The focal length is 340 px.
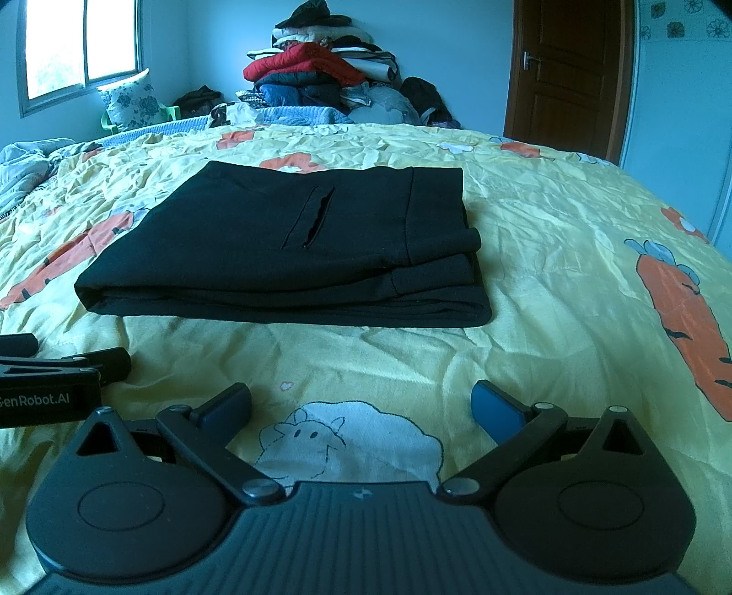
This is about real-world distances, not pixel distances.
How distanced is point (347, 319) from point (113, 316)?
15.6cm

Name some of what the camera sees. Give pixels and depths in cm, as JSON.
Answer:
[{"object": "pants", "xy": [293, 256], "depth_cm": 18.3}]

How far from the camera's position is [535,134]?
6.195 feet

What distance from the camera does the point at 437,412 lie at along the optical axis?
0.446ft

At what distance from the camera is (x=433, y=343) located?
0.549ft

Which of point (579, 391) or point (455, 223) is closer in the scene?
point (579, 391)

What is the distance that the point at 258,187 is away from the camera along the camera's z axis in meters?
0.258

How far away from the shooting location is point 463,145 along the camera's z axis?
1.688 ft

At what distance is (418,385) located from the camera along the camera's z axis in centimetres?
14.8

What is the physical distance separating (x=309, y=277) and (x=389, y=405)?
3.00 inches

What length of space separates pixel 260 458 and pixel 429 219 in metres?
0.173

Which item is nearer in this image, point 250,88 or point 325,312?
point 325,312

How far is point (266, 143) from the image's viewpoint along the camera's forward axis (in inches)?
21.32

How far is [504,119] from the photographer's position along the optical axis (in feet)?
6.461

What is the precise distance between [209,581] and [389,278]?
159mm

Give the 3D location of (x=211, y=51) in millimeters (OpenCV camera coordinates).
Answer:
(-1311, -2170, 2069)

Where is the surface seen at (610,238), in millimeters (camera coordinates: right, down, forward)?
(232, -67, 261)
